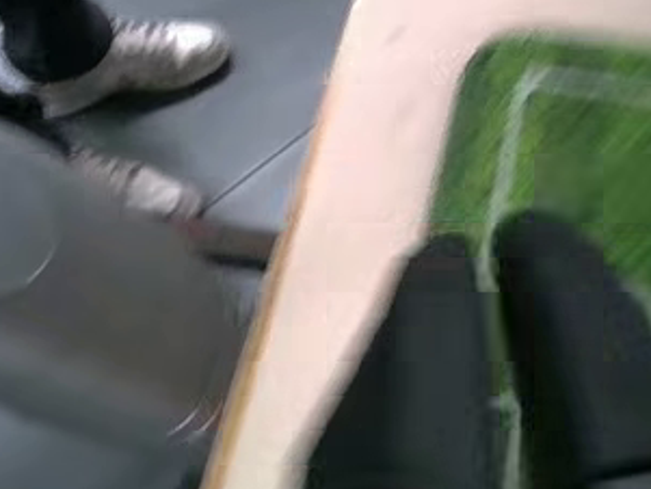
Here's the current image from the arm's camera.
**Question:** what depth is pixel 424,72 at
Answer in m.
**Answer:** 0.17 metres

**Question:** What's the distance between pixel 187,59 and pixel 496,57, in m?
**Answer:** 0.94 metres

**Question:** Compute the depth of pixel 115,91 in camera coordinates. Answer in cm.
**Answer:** 109 centimetres

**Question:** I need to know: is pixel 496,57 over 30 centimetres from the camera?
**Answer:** No

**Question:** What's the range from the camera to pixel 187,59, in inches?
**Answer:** 42 inches

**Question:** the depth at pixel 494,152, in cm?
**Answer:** 16 centimetres

